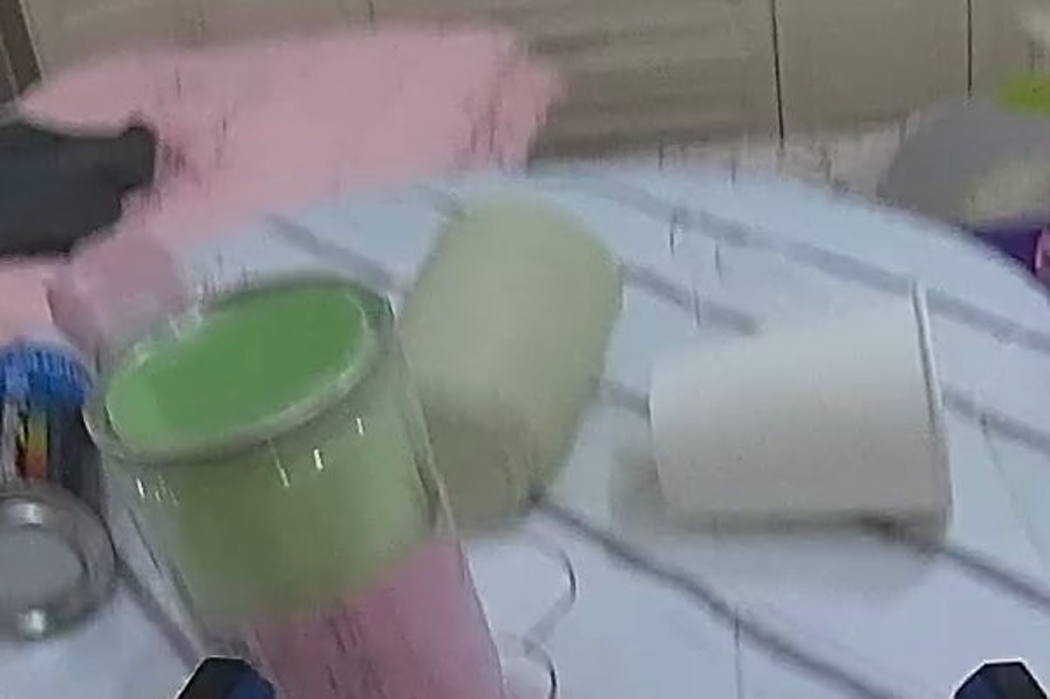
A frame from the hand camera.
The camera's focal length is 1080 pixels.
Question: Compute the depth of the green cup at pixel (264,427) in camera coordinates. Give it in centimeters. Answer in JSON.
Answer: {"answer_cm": 19}

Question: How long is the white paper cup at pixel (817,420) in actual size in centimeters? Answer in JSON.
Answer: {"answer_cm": 8}

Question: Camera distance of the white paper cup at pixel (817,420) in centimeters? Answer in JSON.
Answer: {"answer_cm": 30}

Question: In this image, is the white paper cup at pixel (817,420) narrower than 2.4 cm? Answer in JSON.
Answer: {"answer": false}

